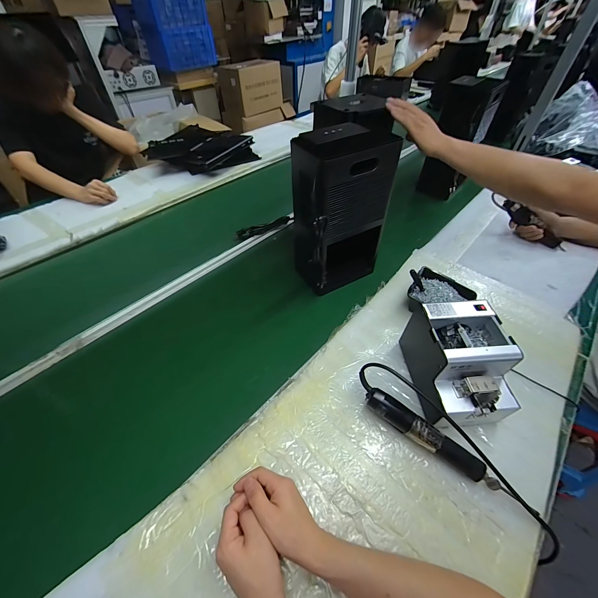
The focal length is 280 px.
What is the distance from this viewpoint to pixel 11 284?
0.85 m

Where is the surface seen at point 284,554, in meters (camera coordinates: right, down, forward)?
(-0.018, 0.310, 0.335)

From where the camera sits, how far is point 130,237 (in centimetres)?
105.3

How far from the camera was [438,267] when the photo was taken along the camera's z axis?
2.583ft

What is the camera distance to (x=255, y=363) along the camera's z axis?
796 mm

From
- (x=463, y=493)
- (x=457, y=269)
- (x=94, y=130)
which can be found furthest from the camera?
(x=94, y=130)

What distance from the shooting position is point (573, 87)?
4.160 feet

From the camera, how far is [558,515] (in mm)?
1008

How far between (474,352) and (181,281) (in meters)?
0.71

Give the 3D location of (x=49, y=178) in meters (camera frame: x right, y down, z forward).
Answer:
(-0.965, -0.467, 1.066)

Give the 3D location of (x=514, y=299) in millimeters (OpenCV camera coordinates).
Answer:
(549, 2, 701)

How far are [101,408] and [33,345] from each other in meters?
0.49

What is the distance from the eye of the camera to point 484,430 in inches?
19.35

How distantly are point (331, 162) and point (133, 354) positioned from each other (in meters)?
0.64

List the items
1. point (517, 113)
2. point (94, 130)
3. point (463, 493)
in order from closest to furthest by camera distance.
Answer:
point (463, 493) → point (94, 130) → point (517, 113)

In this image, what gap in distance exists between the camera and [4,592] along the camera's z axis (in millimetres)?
411

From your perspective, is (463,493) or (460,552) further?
(463,493)

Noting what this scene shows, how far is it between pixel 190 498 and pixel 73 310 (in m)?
0.87

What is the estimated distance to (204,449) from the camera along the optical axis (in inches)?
27.94

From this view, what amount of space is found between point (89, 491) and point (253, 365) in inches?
16.81

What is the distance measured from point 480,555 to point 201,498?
16.04 inches

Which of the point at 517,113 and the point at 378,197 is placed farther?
the point at 517,113
